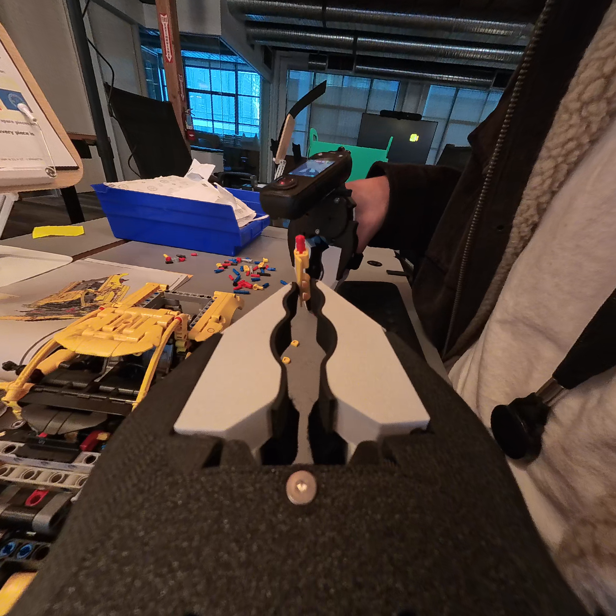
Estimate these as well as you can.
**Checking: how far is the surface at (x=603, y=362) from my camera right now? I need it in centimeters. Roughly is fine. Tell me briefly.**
13 centimetres from the camera.

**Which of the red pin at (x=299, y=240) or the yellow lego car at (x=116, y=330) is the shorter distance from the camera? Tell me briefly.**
The closer one is the red pin.

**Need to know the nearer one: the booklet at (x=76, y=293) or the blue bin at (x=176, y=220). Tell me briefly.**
That would be the booklet.

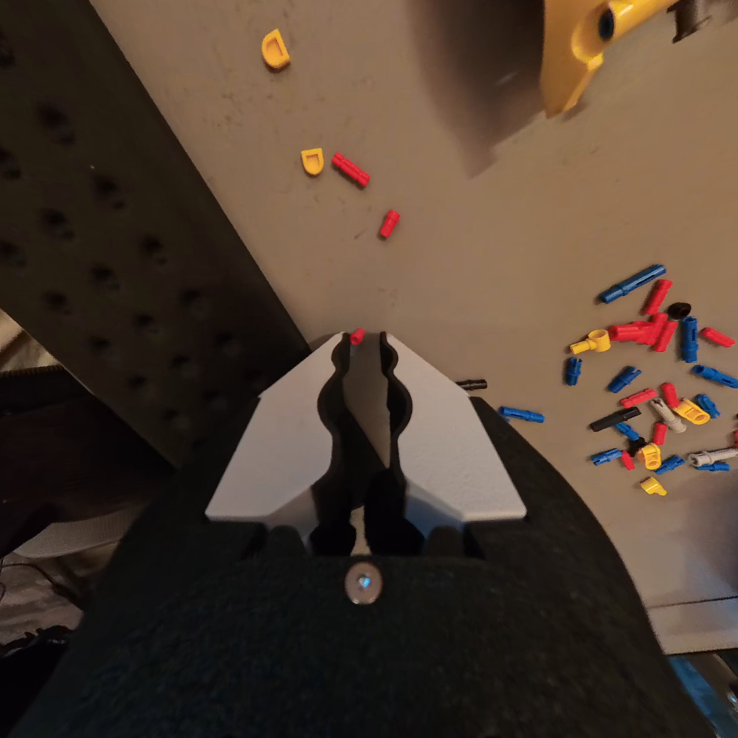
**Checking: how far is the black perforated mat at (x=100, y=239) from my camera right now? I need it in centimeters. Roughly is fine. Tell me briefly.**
12 centimetres from the camera.

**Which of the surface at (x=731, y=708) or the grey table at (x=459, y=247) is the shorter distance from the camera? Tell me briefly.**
The closer one is the grey table at (x=459, y=247).

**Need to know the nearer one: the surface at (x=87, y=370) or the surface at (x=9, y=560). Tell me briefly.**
That would be the surface at (x=87, y=370).

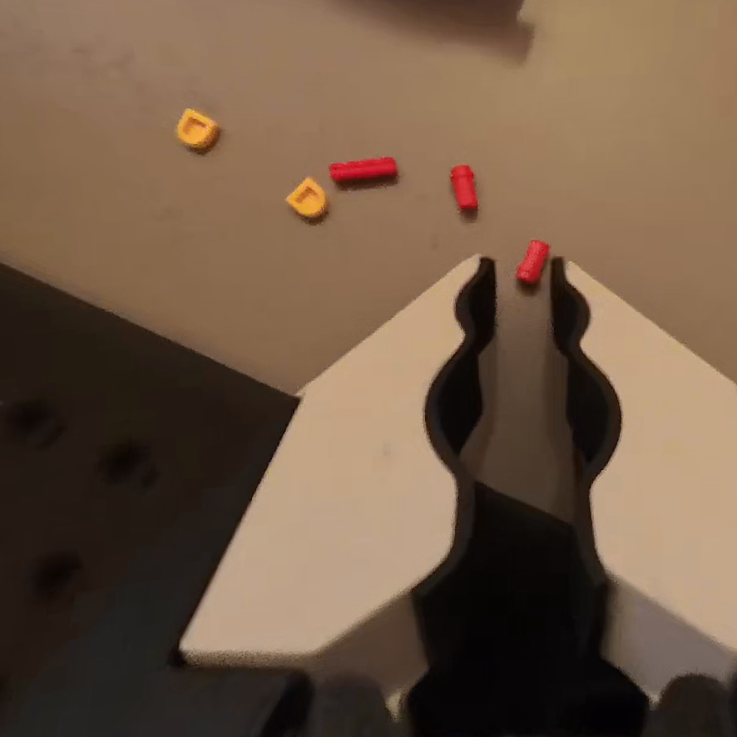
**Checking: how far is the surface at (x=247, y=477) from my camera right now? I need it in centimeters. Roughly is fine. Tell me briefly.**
9 centimetres from the camera.

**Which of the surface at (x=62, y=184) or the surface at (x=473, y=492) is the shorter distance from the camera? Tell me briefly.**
The closer one is the surface at (x=473, y=492).

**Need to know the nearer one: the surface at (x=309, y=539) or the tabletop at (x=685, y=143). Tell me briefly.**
That would be the surface at (x=309, y=539).

